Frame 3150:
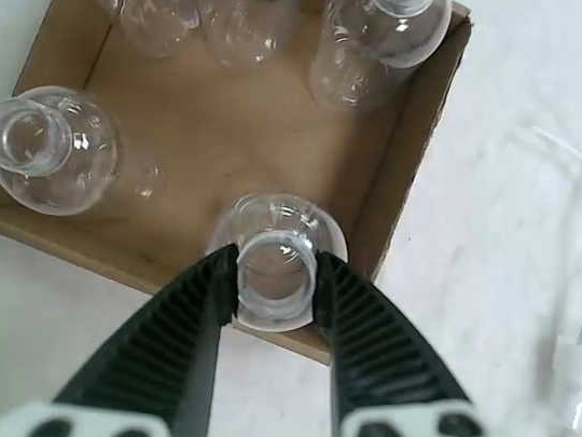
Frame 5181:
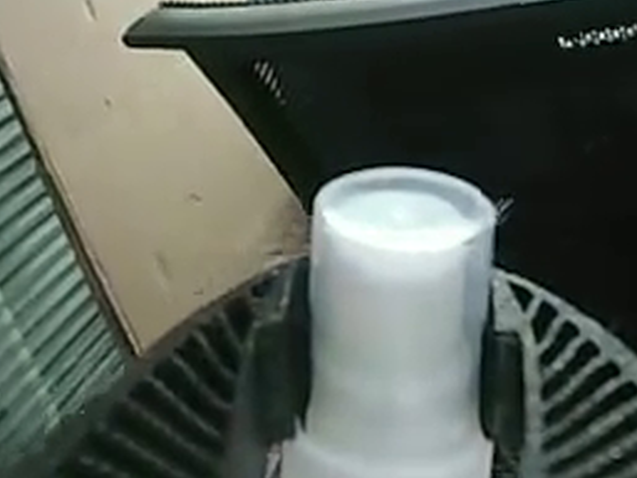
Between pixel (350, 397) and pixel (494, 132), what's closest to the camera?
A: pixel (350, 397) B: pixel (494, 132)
A
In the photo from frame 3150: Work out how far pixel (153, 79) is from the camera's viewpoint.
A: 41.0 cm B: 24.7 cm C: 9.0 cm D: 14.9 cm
B
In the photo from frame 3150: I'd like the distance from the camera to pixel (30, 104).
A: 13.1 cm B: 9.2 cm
A
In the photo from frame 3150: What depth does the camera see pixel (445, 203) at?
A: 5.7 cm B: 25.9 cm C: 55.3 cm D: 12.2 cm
B
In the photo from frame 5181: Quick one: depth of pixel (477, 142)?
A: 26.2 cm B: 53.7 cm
B
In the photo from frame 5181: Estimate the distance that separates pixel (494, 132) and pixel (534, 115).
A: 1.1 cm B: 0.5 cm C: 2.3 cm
C
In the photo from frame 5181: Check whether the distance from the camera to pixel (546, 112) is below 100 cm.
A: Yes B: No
A
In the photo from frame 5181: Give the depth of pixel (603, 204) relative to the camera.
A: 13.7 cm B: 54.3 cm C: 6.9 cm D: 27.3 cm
B
